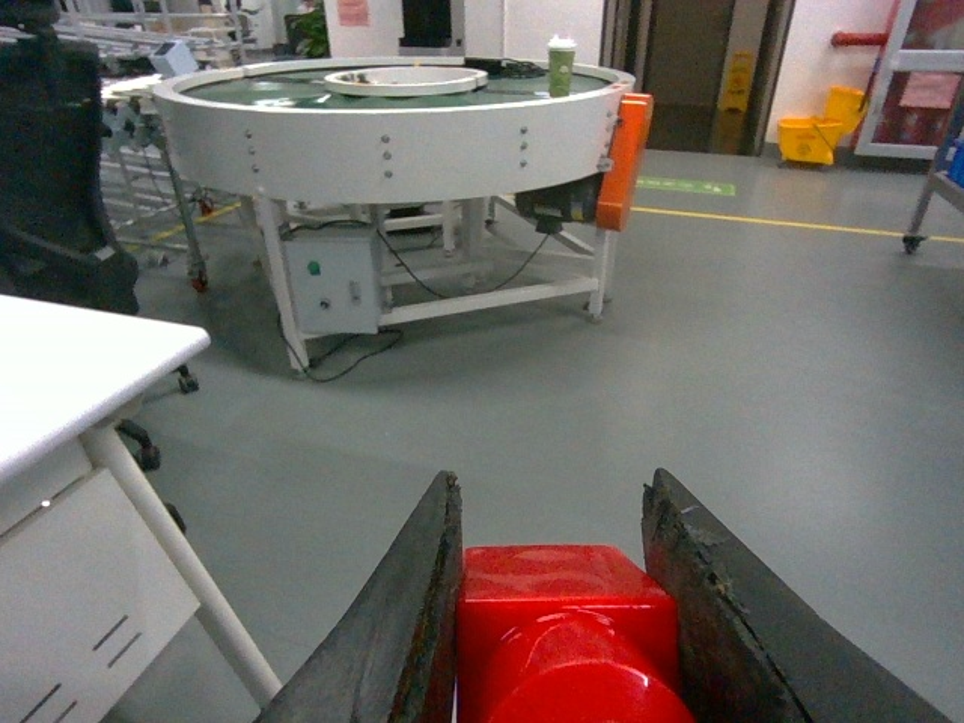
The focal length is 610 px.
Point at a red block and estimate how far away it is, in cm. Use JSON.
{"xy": [565, 624], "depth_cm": 7.7}
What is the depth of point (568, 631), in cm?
7.5
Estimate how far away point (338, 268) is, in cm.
180.5
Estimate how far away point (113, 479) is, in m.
0.751
